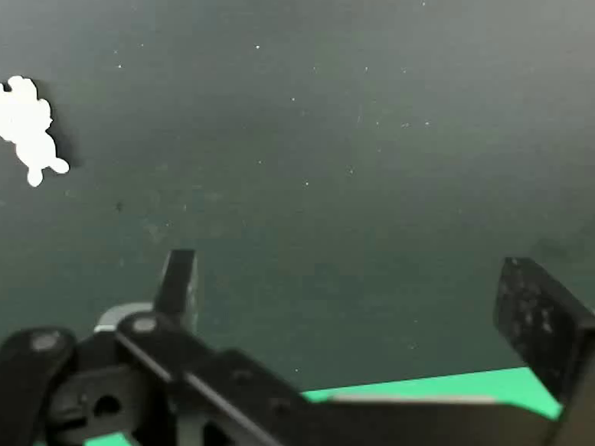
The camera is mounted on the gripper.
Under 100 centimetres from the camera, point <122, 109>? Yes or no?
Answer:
yes
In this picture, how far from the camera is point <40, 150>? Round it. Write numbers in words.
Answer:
forty-nine centimetres
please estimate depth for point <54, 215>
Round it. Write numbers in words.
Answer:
fifty-five centimetres
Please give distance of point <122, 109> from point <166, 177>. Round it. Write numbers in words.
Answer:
eight centimetres
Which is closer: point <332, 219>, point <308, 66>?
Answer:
point <308, 66>
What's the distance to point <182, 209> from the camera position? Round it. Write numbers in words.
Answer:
fifty-seven centimetres
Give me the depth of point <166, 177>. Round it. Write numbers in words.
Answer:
fifty-five centimetres
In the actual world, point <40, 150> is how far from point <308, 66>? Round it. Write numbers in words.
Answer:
twenty-five centimetres
